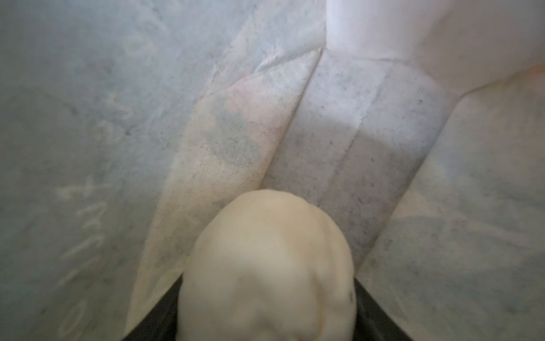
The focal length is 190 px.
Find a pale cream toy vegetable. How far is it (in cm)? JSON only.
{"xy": [235, 288], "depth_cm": 6.1}
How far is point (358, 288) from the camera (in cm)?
7.2
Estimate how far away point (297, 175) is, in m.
0.150
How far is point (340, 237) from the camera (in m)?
0.080
